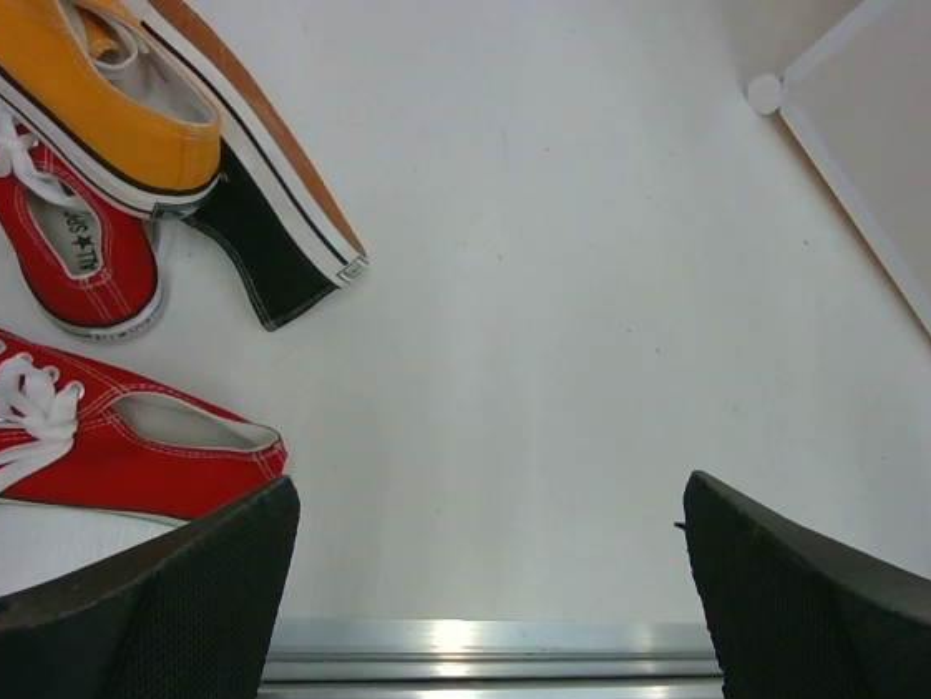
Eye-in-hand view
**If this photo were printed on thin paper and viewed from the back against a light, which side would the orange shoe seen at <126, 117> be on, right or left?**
Right

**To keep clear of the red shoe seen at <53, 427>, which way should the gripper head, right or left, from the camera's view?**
Right

